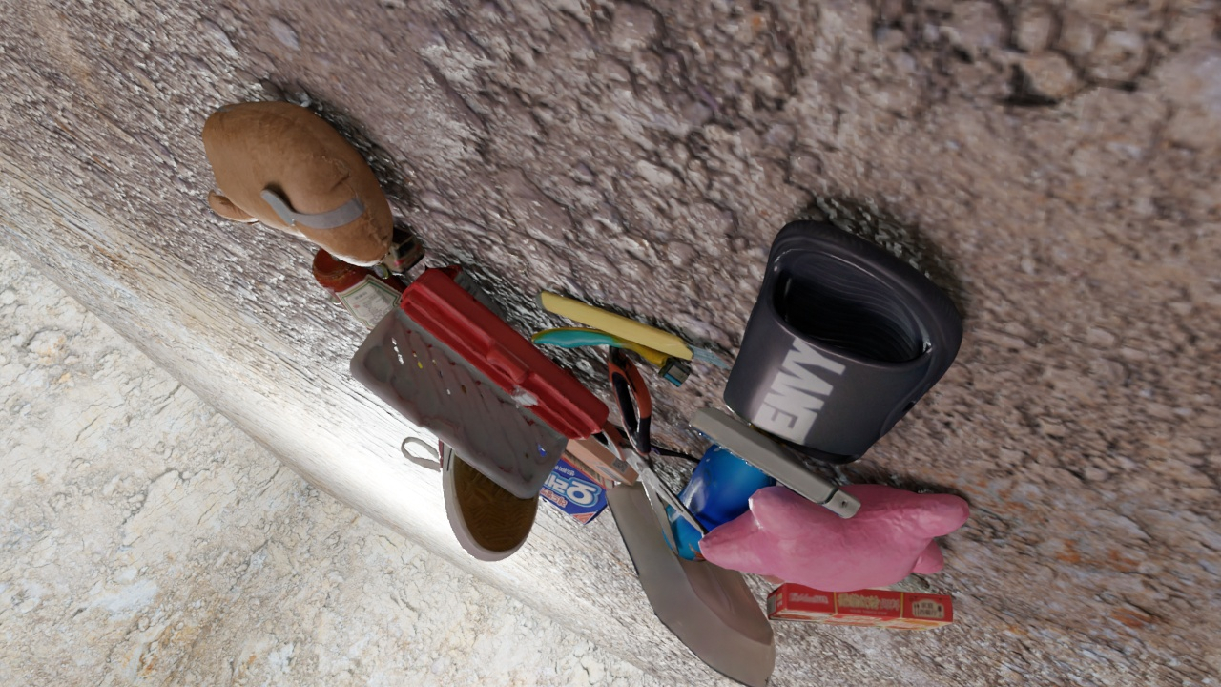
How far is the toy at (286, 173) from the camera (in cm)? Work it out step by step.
Opposite edges: (202, 139), (390, 208)
True size across the line of sight ≈ 15.9 cm
Size in the image = √((390 − 202)² + (208 − 139)²) = 200 px
Focal length ≈ 880 px
Distance from the camera = focal length × true size / size in the image = 880 × 15.9 / 200 = 70.0 cm
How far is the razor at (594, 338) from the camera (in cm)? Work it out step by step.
Opposite edges: (544, 330), (690, 374)
True size across the line of sight ≈ 12.0 cm
Size in the image = √((690 − 544)² + (374 − 330)²) = 152 px
Distance from the camera = focal length × true size / size in the image = 880 × 12.0 / 152 = 69.5 cm
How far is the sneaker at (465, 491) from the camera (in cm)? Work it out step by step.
Opposite edges: (400, 449), (533, 524)
True size across the line of sight ≈ 14.6 cm
Size in the image = √((533 − 400)² + (524 − 449)²) = 153 px
Distance from the camera = focal length × true size / size in the image = 880 × 14.6 / 153 = 84.0 cm
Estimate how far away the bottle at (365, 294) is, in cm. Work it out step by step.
Opposite edges: (320, 249), (388, 314)
True size across the line of sight ≈ 9.3 cm
Size in the image = √((388 − 320)² + (314 − 249)²) = 94 px
Distance from the camera = focal length × true size / size in the image = 880 × 9.3 / 94 = 87.1 cm
